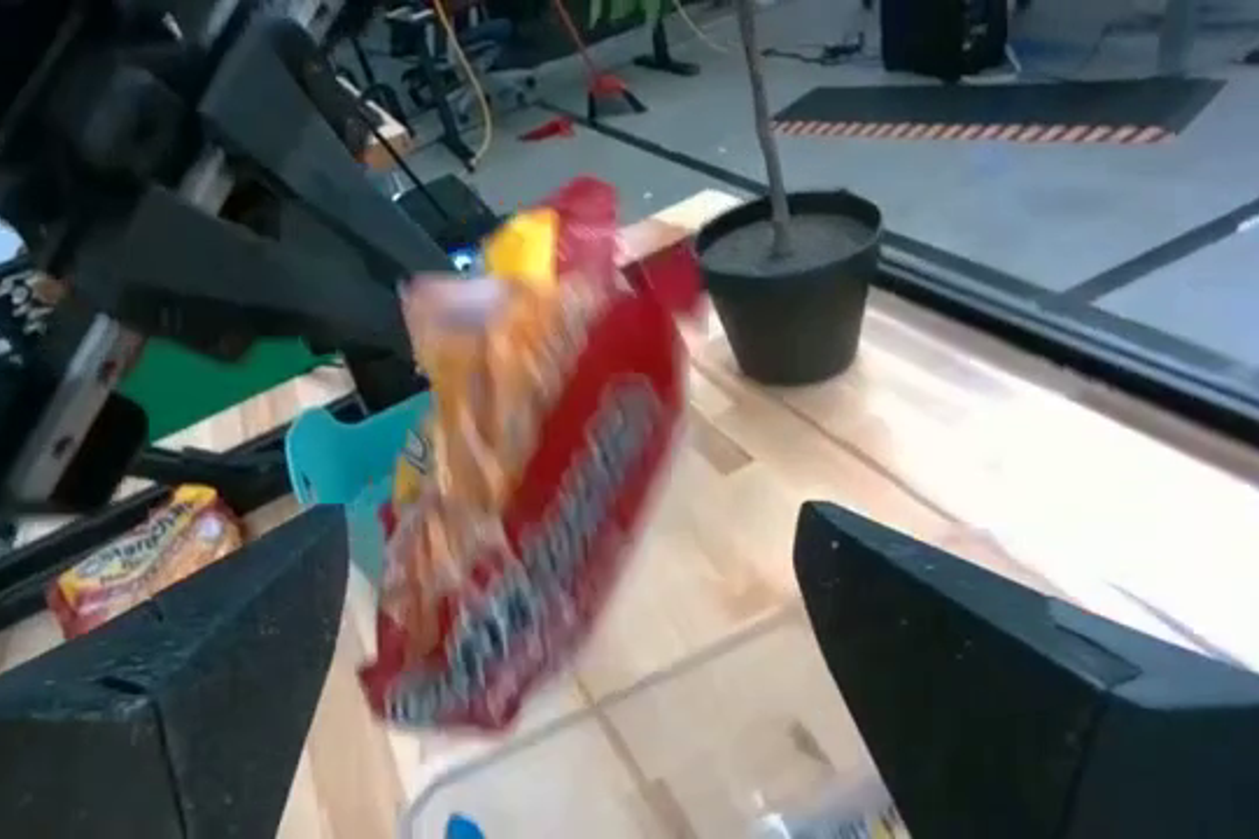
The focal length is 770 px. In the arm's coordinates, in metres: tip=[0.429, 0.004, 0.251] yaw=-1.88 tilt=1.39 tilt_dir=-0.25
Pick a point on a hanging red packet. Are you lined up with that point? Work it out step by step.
Hanging red packet: pixel (535, 499)
Going straight down, the gripper lands: below the image
Offset right in the image: about -0.009 m
Offset up in the image: about 0.019 m
Image right, in the arm's axes = (cos(yaw), sin(yaw)) = (cos(-1.88), sin(-1.88)) = (-0.304, -0.953)
Image up, in the arm's axes = (-sin(yaw), cos(yaw)) = (0.953, -0.304)
Move = offset right * image right + offset up * image up = -0.009 * (-0.304, -0.953) + 0.019 * (0.953, -0.304) = (0.021, 0.003) m
Target = tip + move = (0.429, 0.004) + (0.021, 0.003) = (0.450, 0.007) m
Distance to move = sqrt(0.021^2 + 0.003^2) = 0.021 m
Lined up (within 0.02 m)? 0.021 >= 0.02, so no
